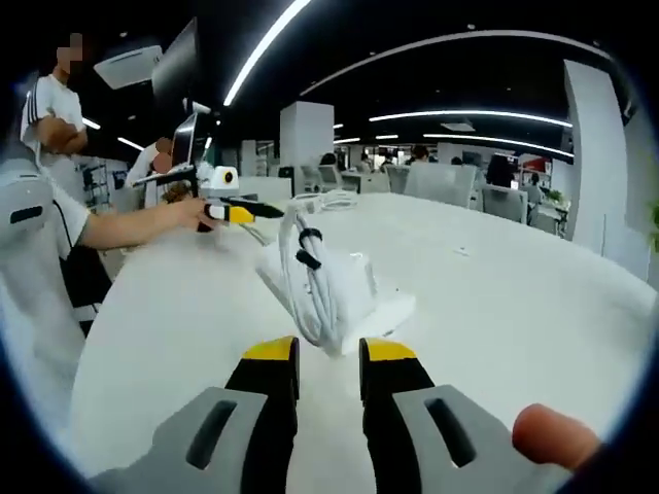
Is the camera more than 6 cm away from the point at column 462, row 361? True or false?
True

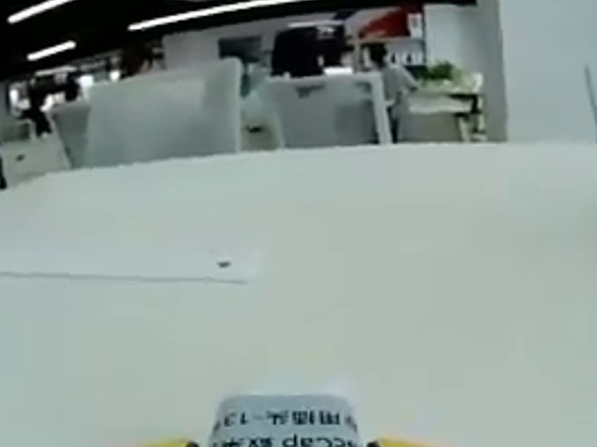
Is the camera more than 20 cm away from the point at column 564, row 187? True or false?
True

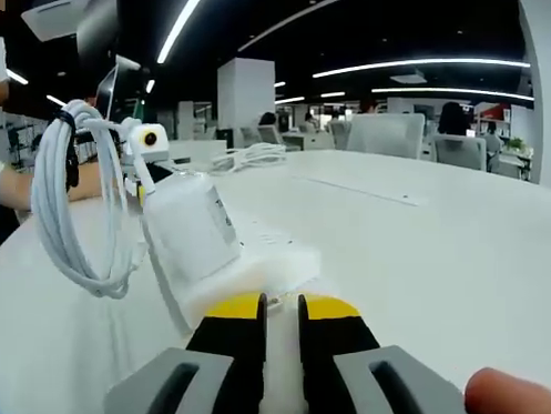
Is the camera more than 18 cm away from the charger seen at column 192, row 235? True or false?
False

